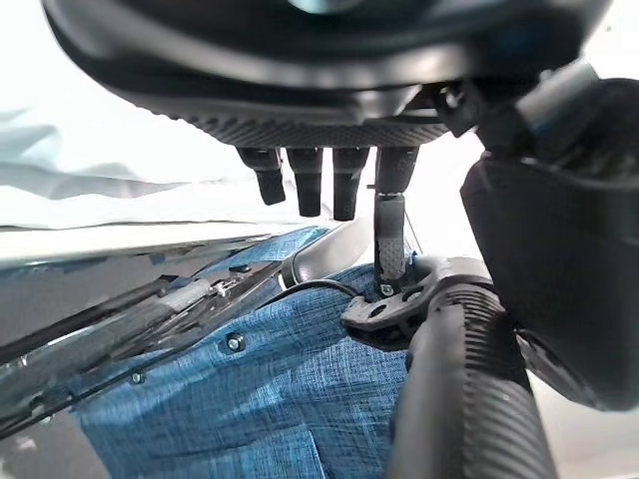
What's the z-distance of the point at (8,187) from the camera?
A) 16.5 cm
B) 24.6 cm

A)

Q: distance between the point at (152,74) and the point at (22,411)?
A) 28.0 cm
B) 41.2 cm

A)

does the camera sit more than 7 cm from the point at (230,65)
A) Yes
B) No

B)

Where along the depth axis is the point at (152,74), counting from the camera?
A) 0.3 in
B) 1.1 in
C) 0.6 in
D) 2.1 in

D)

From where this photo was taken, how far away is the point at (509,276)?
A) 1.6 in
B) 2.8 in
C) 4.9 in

B)

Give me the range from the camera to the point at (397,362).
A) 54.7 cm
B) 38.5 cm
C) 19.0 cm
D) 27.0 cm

C)

